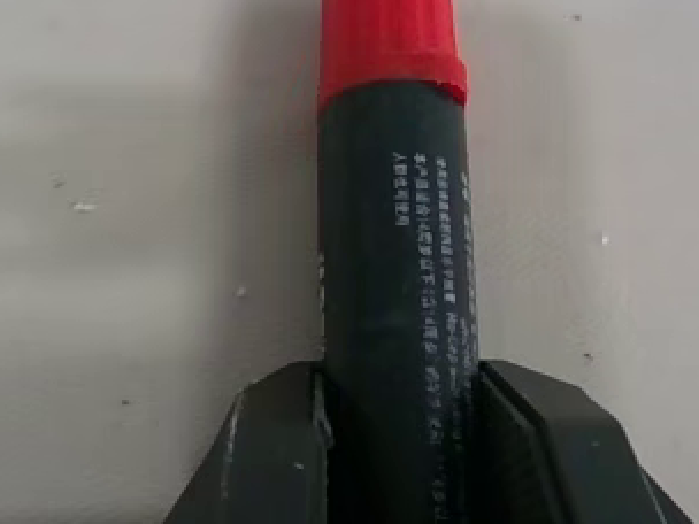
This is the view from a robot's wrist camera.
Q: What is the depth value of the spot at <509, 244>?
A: 11.3 cm
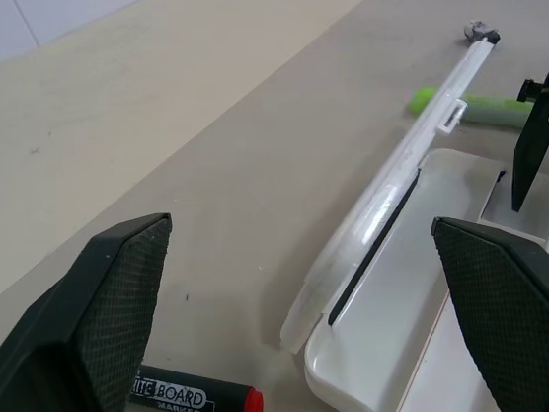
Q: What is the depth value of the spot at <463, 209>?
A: 24.4 cm
